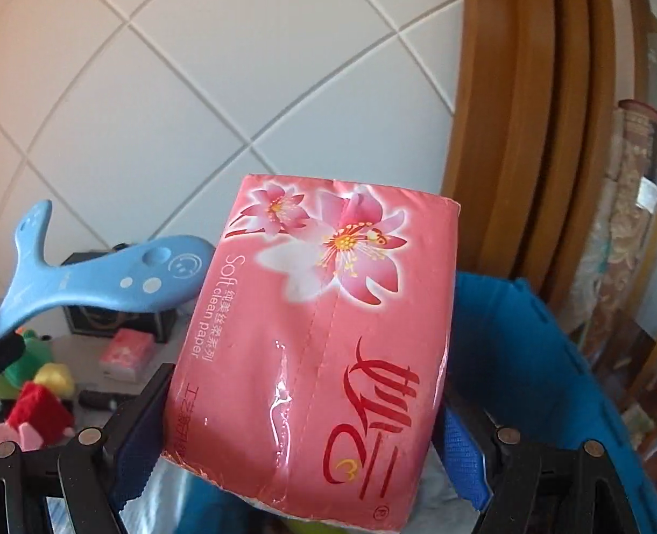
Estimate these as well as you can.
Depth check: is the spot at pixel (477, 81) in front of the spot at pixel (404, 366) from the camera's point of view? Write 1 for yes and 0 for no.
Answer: 0
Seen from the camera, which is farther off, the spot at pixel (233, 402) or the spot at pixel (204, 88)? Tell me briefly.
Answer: It's the spot at pixel (204, 88).
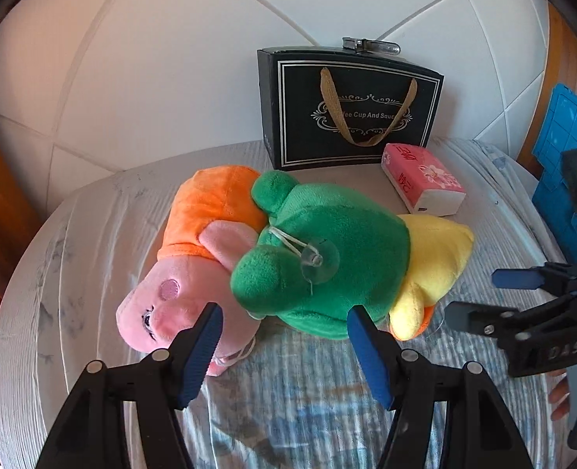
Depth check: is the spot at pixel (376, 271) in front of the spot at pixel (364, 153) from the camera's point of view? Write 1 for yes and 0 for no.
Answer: 1
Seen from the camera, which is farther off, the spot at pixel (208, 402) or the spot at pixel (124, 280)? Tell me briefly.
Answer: It's the spot at pixel (124, 280).
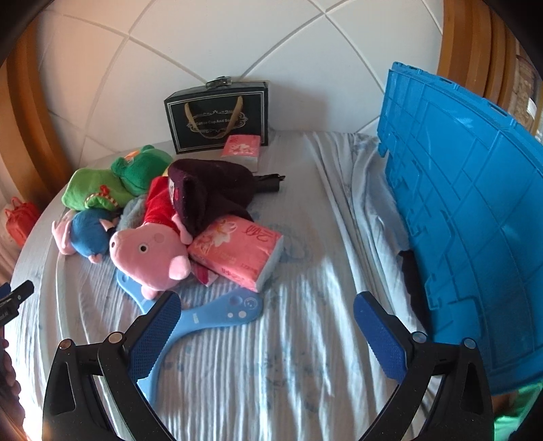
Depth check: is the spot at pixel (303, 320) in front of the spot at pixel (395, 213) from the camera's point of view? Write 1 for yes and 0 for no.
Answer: 1
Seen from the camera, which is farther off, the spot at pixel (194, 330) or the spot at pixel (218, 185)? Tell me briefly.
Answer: It's the spot at pixel (218, 185).
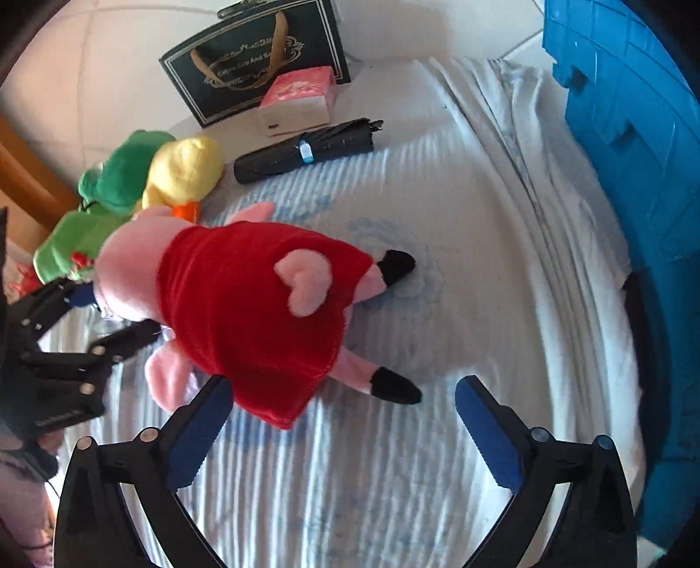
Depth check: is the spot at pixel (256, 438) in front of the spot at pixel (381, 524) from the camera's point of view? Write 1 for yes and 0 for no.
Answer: 0
